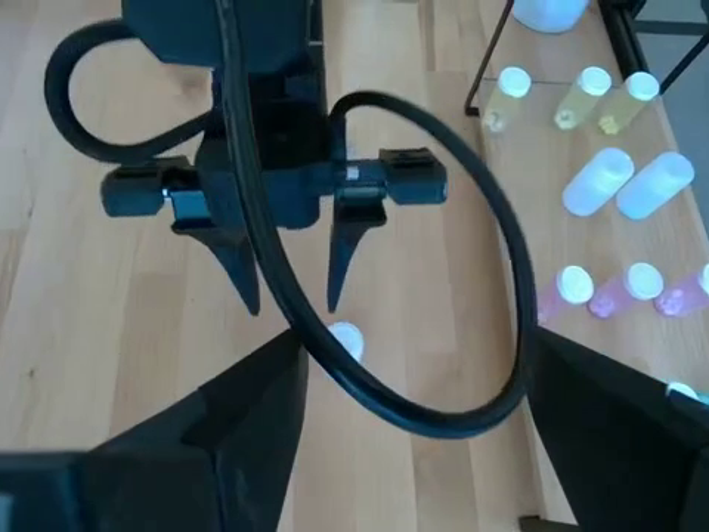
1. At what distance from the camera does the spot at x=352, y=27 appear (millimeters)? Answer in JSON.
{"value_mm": 554}
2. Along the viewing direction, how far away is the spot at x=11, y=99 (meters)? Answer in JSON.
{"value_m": 0.485}
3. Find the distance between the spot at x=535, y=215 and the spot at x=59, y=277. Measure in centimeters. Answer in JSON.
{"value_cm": 41.9}
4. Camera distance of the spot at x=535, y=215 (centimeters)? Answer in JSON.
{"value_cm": 42.3}
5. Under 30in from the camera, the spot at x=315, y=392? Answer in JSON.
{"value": true}
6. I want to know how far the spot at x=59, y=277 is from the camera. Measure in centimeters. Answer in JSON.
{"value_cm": 41.8}
